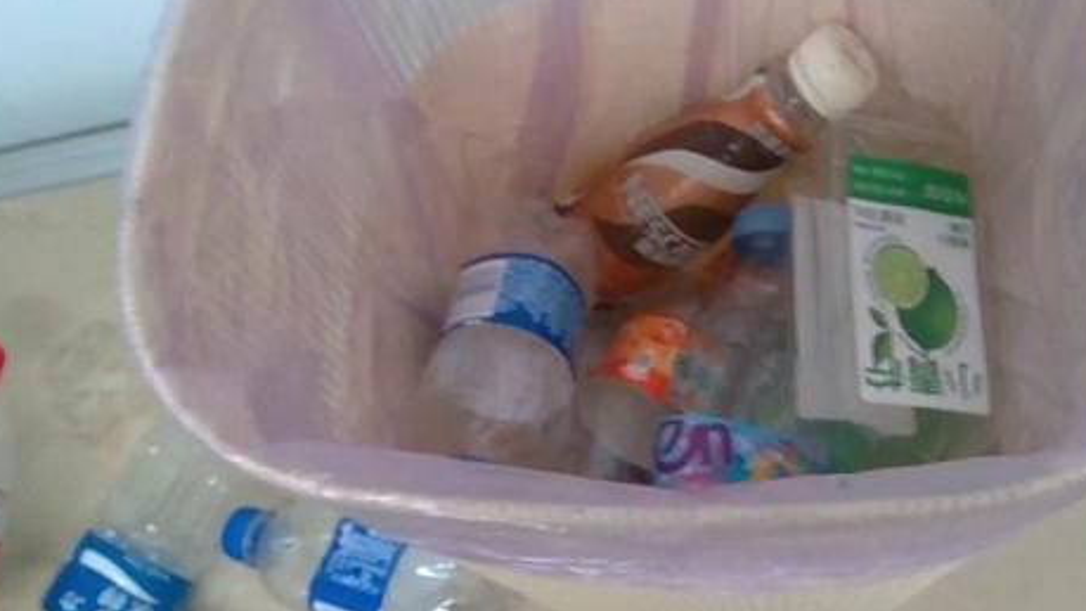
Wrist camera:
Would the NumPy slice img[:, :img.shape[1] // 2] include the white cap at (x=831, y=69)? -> No.
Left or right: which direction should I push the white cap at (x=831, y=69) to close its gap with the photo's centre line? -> Left.
